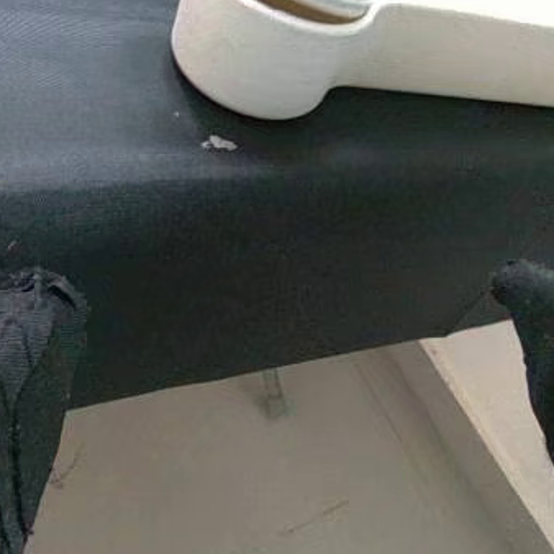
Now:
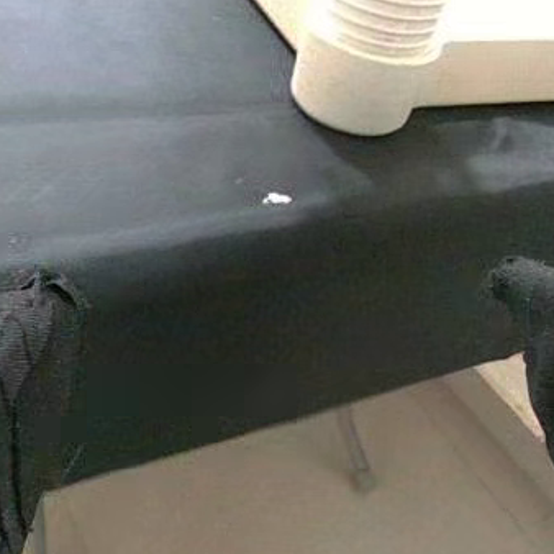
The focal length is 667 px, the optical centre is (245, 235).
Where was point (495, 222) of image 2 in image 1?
[470, 194]
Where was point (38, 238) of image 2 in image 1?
out of view
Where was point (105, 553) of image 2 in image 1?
hidden
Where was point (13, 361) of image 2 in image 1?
on the gripper
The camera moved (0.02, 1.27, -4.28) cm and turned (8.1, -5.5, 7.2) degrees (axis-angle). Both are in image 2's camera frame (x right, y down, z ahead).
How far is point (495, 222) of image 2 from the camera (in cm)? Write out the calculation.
Same point in image 1: (470, 194)
Lens distortion: small
Without the rotation = (470, 194) rotated by (-8.1, 5.5, -7.2) degrees = (542, 255)
Parallax in x = 542 - 495 = 47 px
Pixels from centre = 542 - 245 = 297 px
Depth = (focal length * move right - pixels from centre * move ahead) / parallax = (667 * 0.02 - 297 * (-4.28)) / 47 = (13.34 - (-1271.16)) / 47 = 1284.5 / 47 = 27.3 cm
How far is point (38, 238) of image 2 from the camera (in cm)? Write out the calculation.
Same point in image 1: out of view, so can't triangulate
Estimated depth ≈ 21.1 cm
